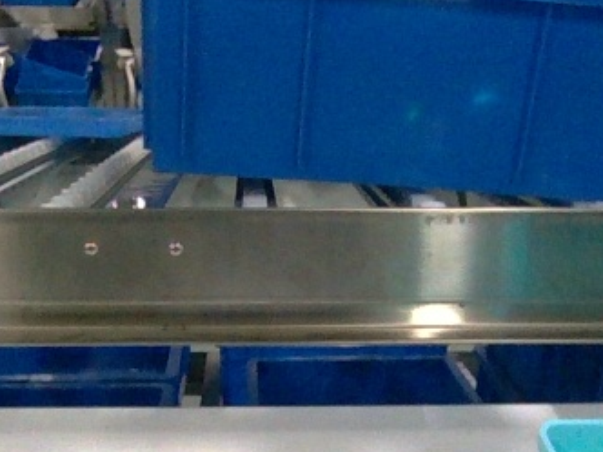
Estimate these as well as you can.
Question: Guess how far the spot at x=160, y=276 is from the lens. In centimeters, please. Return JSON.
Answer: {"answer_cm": 50.8}

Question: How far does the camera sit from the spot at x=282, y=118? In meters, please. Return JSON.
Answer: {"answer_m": 0.651}

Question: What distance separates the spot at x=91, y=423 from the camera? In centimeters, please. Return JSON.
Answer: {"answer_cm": 55.8}

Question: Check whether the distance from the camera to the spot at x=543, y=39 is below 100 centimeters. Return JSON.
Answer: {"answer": true}

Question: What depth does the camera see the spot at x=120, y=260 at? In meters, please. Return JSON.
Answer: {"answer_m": 0.501}

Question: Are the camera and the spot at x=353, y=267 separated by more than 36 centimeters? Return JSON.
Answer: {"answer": true}

